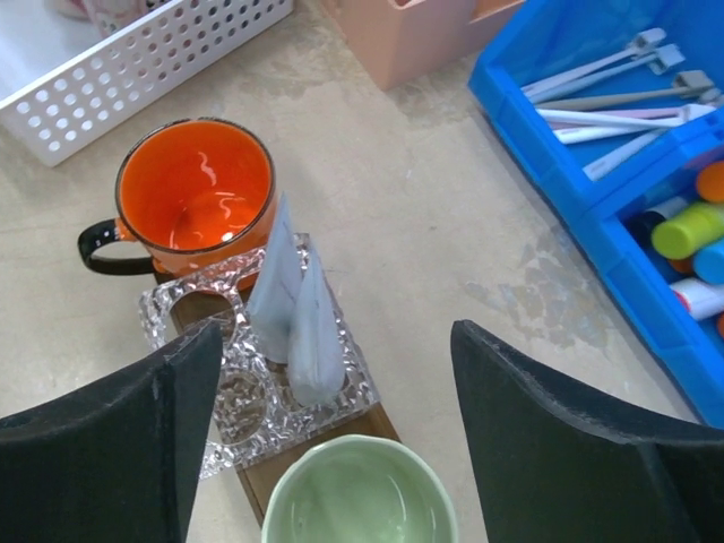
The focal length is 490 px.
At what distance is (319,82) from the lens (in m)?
0.447

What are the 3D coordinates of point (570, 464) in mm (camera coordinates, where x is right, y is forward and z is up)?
(31, 74, -29)

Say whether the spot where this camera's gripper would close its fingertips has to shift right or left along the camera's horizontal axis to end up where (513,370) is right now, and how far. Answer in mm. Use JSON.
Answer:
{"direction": "right", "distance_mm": 39}

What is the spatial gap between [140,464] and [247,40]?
446mm

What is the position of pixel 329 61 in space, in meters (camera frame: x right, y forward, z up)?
(-0.030, 0.456, 0.194)

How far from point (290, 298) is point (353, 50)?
13.49 inches

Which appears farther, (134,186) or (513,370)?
(134,186)

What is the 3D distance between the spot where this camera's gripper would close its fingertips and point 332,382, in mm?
73

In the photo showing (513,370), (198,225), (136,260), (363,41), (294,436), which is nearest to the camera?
(513,370)

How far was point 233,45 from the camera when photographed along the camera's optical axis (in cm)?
44.2

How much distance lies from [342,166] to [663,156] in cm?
23.1

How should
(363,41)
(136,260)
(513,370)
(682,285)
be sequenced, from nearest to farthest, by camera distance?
(513,370) < (136,260) < (682,285) < (363,41)

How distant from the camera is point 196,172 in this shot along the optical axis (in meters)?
0.323

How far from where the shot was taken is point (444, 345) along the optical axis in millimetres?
368

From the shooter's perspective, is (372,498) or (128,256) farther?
(128,256)

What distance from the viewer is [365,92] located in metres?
0.447

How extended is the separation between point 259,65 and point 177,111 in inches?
3.45

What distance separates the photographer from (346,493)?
10.44 inches

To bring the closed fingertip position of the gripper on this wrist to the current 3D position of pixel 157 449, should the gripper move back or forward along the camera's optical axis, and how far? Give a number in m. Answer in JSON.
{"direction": "back", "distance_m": 0.054}

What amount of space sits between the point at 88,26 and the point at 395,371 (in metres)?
0.416

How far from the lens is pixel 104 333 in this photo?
1.140ft

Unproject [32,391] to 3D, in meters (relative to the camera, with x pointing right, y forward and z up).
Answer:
(-0.230, 0.328, -0.084)

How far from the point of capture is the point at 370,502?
26.8 cm

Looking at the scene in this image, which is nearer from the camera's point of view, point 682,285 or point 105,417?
point 105,417

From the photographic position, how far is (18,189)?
38.2cm

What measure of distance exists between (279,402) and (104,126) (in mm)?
297

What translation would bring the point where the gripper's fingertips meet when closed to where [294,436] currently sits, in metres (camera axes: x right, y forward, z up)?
(-0.024, 0.084, -0.061)
